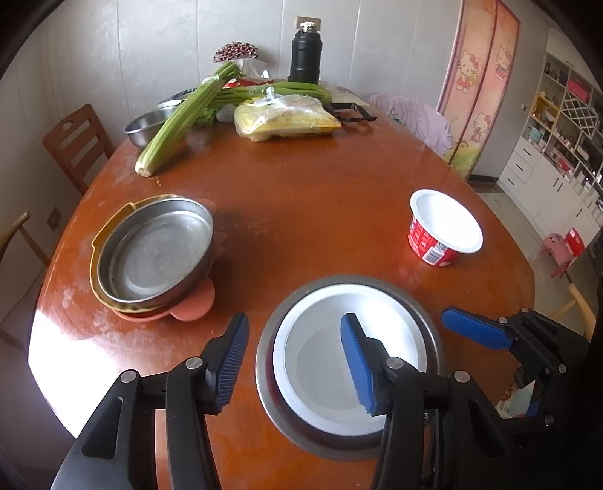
Range to the surface at (254, 227) (millimetres)?
=> 282 mm
How far does the yellow bag at pixel (286, 120) lie from the point of view of this shot (millimetres)?
=> 405 mm
Of the steel basin at pixel (147, 127) and the peeler at pixel (350, 111), which has the smaller depth?
=> The steel basin
